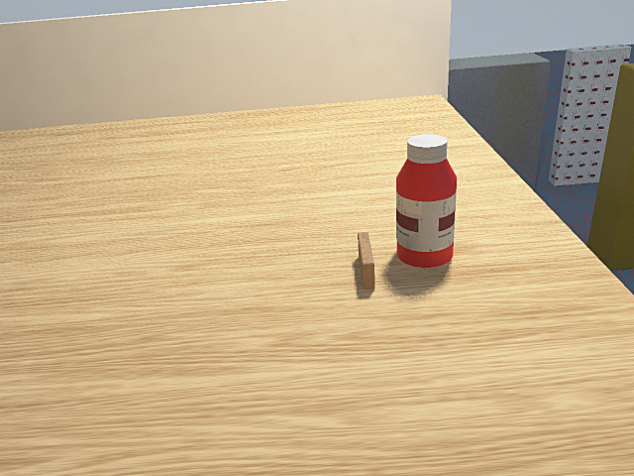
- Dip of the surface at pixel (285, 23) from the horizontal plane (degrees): 90
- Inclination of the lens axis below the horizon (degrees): 28
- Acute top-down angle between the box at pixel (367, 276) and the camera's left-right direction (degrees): 89
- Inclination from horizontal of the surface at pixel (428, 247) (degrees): 90
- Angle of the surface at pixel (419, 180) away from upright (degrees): 28
